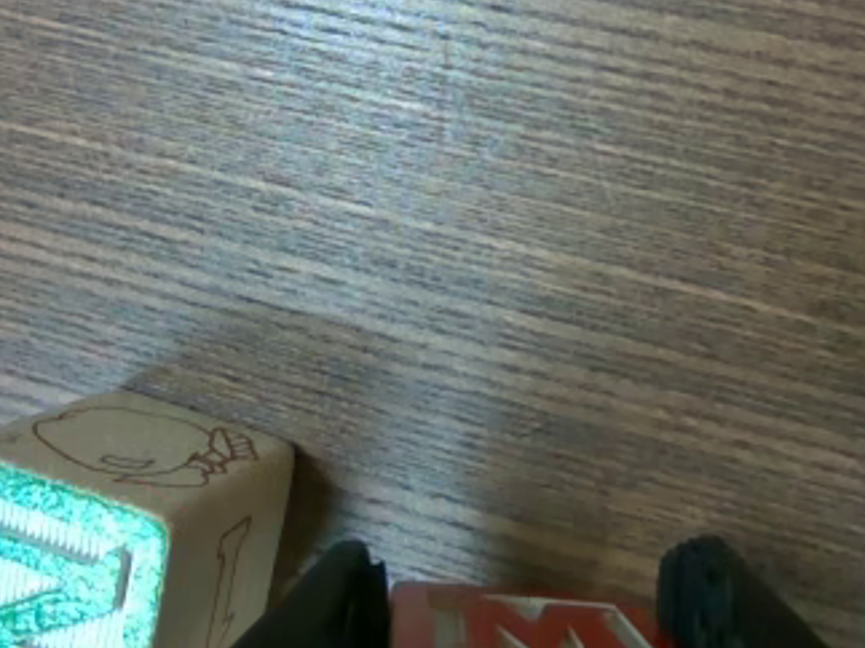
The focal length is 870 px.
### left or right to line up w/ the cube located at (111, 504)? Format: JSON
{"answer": "left"}

